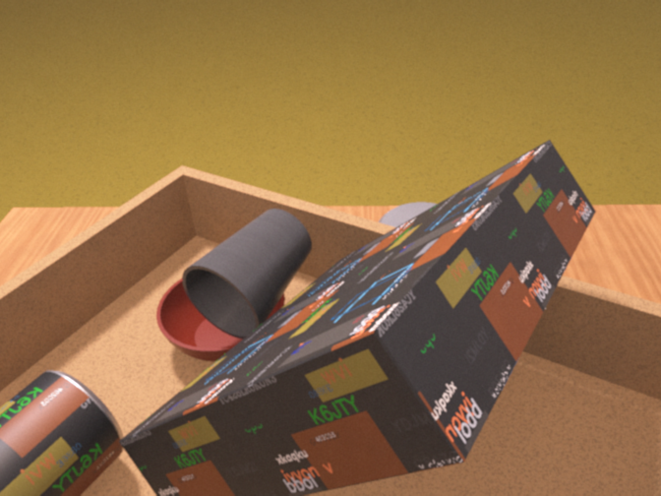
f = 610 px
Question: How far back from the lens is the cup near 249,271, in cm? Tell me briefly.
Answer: The depth of the cup near 249,271 is 42.7 centimetres.

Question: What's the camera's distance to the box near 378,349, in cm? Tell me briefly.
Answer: The box near 378,349 sits 20.6 centimetres from the camera.

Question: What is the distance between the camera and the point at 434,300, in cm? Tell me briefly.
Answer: Looking through the camera, the point at 434,300 is about 23.4 centimetres away.

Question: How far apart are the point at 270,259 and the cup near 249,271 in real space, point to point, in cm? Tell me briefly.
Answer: Straight-line distance, the point at 270,259 to the cup near 249,271: 2.2 centimetres.

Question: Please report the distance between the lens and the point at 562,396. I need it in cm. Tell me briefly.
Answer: Looking through the camera, the point at 562,396 is about 44.2 centimetres away.

